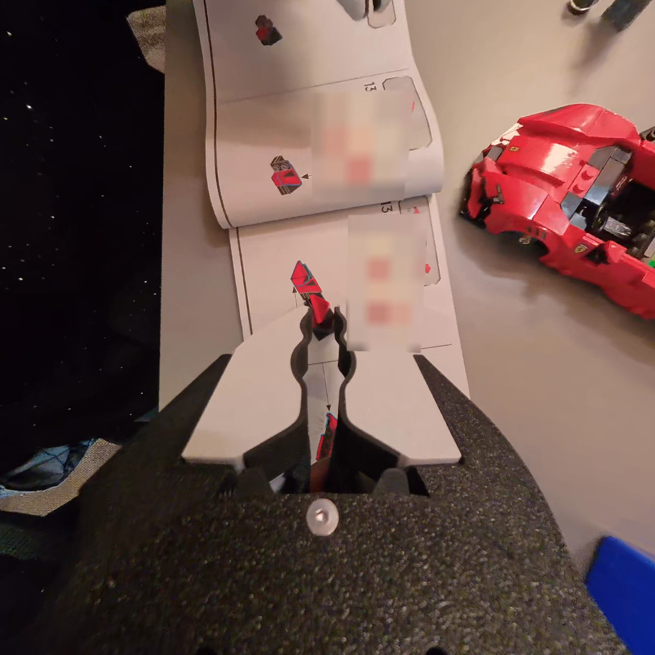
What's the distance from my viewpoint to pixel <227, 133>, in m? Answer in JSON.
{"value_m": 0.160}
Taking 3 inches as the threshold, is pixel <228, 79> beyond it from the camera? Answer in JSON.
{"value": true}
